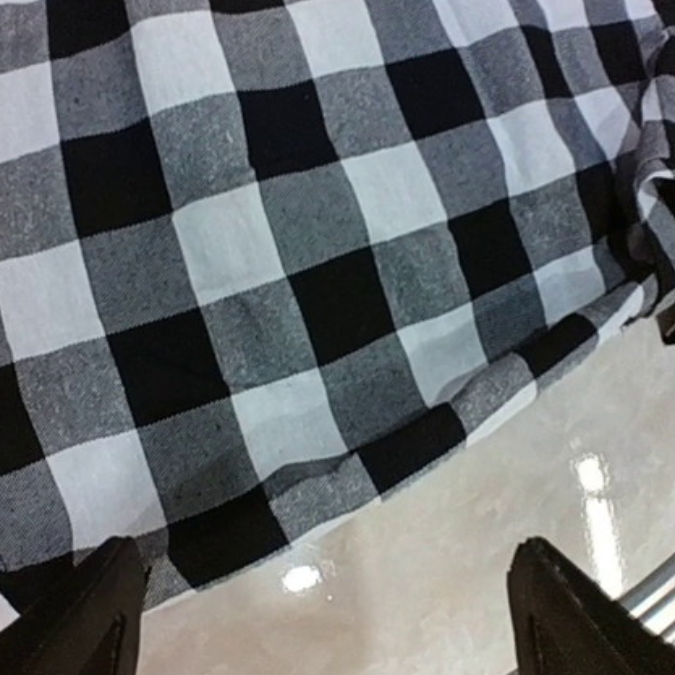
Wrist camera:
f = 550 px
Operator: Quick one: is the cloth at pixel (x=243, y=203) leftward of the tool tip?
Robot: Yes
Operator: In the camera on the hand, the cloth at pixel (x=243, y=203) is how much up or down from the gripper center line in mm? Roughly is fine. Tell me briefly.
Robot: That's 27mm up, gripper frame.
